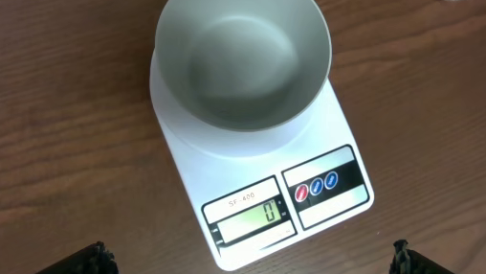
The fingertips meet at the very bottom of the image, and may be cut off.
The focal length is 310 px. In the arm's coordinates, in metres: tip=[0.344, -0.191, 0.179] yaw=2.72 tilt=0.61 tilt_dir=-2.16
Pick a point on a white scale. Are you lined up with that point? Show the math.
White scale: pixel (276, 180)
Spot straight below the gripper: (229, 226)
Gap right in the image: about 0.039 m
Gap up in the image: about 0.038 m
Image right, in the arm's axes = (cos(yaw), sin(yaw)) = (cos(2.72), sin(2.72)) = (-0.912, 0.409)
Image up, in the arm's axes = (-sin(yaw), cos(yaw)) = (-0.409, -0.912)
Move = gap right * image right + gap up * image up = 0.039 * (-0.912, 0.409) + 0.038 * (-0.409, -0.912) = (-0.051, -0.019) m
New position = tip + move = (0.344, -0.191) + (-0.051, -0.019) = (0.293, -0.210) m
Length of the move = sqrt((-0.051)^2 + (-0.019)^2) = 0.054 m
Lined up (within 0.02 m)? 0.054 >= 0.02, so no
